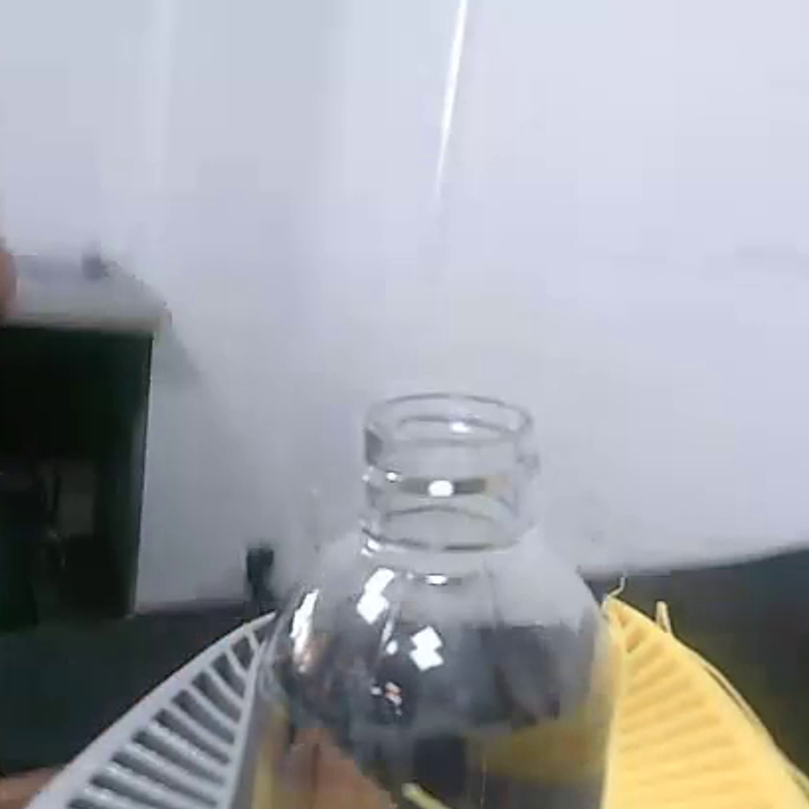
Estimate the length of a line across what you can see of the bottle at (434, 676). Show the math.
True span ≈ 4.2 cm
Edges: (262, 663), (611, 690)
Span in pixels = sqrt((611 - 262)^2 + (690 - 663)^2) = 350 px
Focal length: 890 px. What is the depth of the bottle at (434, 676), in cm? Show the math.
Distance = focal length * true span / span in pixels = 890 * 4.2 / 350 = 10.7 cm
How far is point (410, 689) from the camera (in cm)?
9.9
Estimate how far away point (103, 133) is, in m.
1.571
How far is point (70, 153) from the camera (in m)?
1.553
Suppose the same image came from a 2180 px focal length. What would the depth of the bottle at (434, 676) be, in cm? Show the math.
Distance = focal length * true span / span in pixels = 2180 * 4.2 / 350 = 26.2 cm
